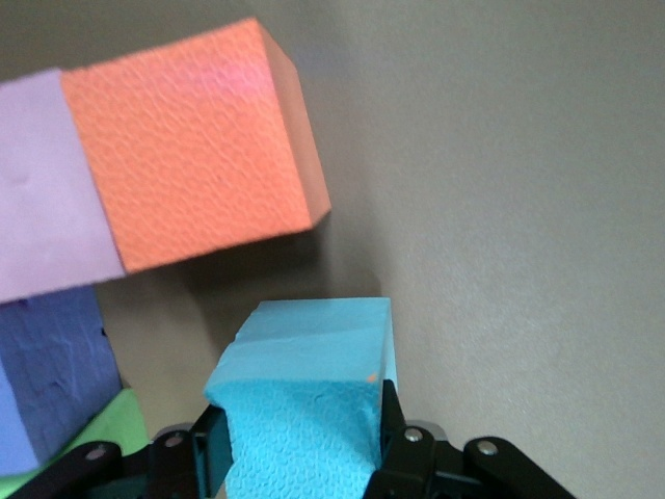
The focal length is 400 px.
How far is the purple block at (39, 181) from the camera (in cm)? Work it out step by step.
True size ≈ 6.3 cm
Edge pixels: (17, 80), (63, 288)
Apparent size = √((63 − 17)² + (288 − 80)²) = 213 px
Depth = focal length × true size / apparent size = 400 × 6.3 / 213 = 11.8 cm
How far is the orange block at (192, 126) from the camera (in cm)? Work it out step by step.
True size ≈ 6.0 cm
Edge pixels: (169, 45), (228, 246)
Apparent size = √((228 − 169)² + (246 − 45)²) = 209 px
Depth = focal length × true size / apparent size = 400 × 6.0 / 209 = 11.5 cm
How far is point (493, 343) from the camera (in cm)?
18.5
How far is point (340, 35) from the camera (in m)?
0.163
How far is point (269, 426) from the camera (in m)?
0.126
